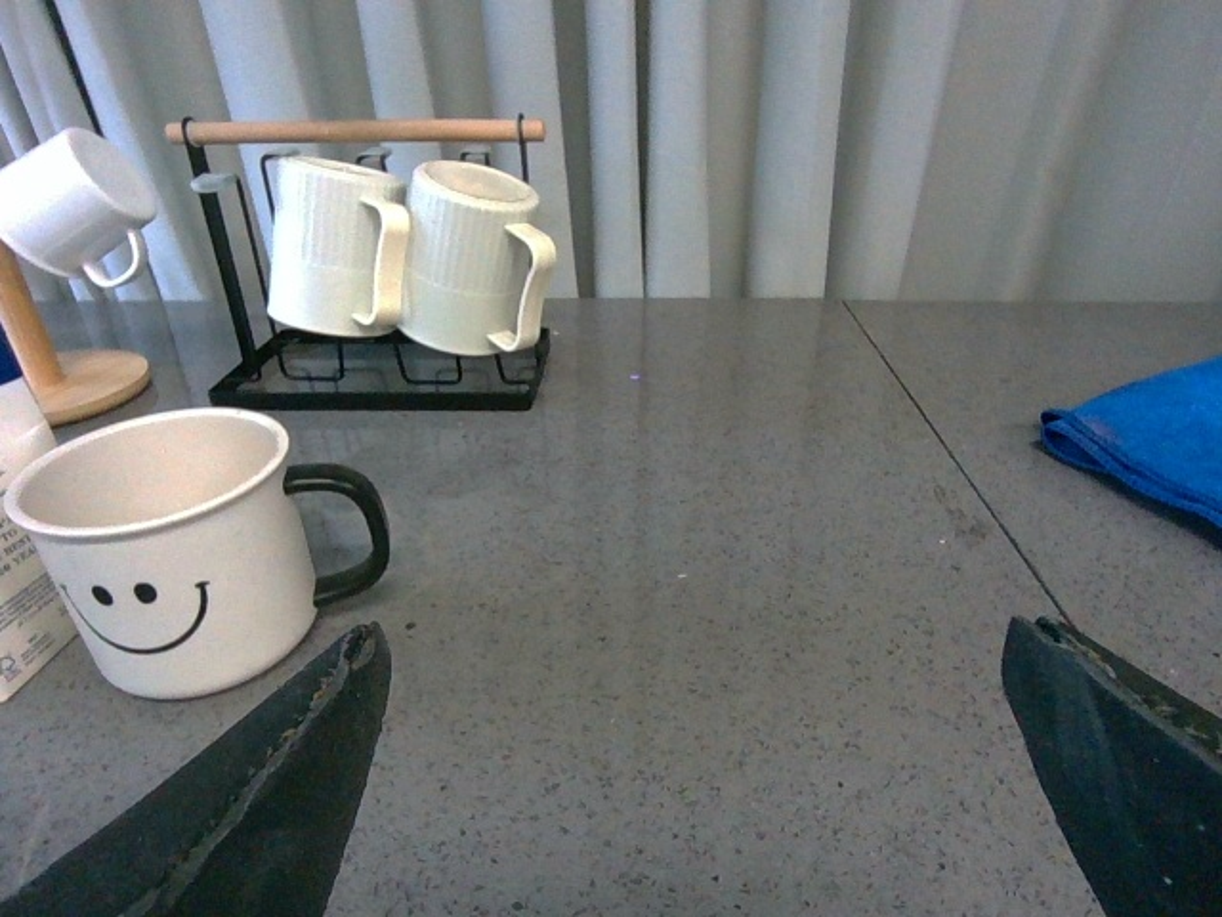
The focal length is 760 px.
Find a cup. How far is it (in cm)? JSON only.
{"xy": [163, 524], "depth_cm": 24.7}
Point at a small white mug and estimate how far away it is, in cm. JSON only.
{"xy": [340, 218], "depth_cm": 44.2}
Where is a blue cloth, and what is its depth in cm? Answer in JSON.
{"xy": [1152, 434], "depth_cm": 42.4}
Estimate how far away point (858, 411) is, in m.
0.513
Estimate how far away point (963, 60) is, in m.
0.645
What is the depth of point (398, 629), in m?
0.326
